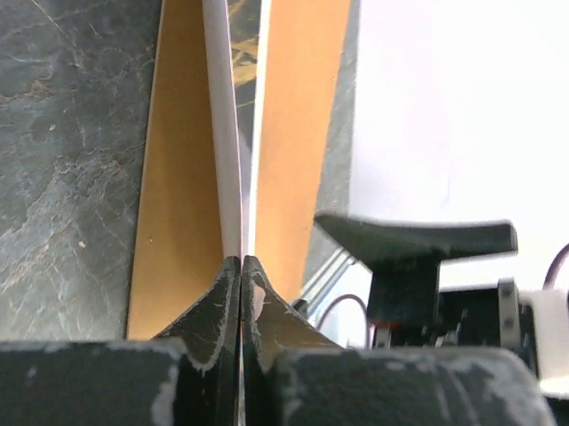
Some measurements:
Find which of point x=366, y=3 and point x=297, y=163 lies farther from the camera. Answer: Point x=366, y=3
Compute the depth of point x=100, y=109 in camera coordinates. Measure in centimeters. Round it. Spell it out. Answer: Twenty-four centimetres
Which of these two is further from the camera: point x=490, y=361, point x=538, y=156? Answer: Point x=538, y=156
Identify whichever of point x=317, y=112 and point x=451, y=233 lies farther from the camera. Answer: Point x=317, y=112
